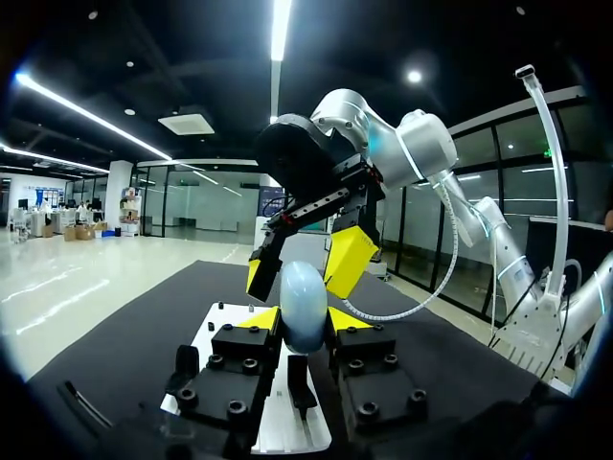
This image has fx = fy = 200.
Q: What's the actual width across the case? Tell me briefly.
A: About 2.6 cm, judging by the image.
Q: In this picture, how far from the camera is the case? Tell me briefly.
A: Roughly 9.8 cm.
